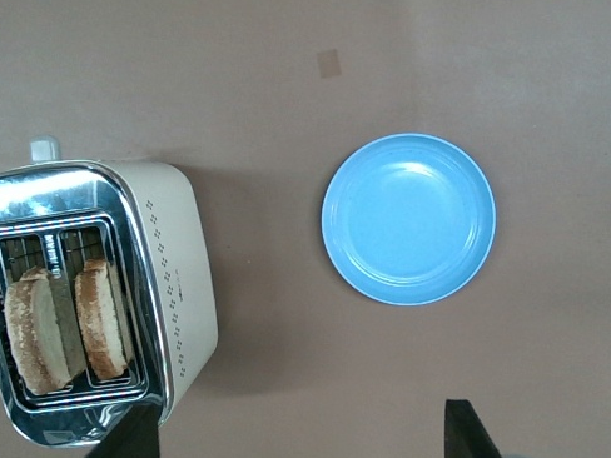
What direction should the gripper shift laterally to get farther from the cream toaster?
Right.
The blue plate near (410, 218): which way does the cream toaster have to move to get there, right or left?
Right.
gripper needs to back off from the blue plate near (410, 218) — up or down in the frame?
Down.
